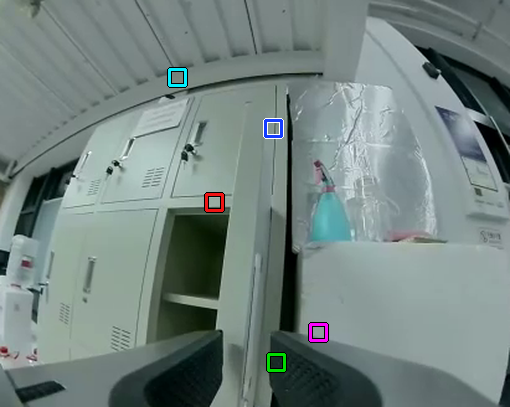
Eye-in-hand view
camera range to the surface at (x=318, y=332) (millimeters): 243
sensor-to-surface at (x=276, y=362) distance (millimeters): 84
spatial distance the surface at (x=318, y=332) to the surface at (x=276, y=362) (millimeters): 212
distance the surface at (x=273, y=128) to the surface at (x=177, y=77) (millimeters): 1581
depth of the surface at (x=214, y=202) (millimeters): 441
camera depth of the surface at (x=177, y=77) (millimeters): 1534
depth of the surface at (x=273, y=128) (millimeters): 517
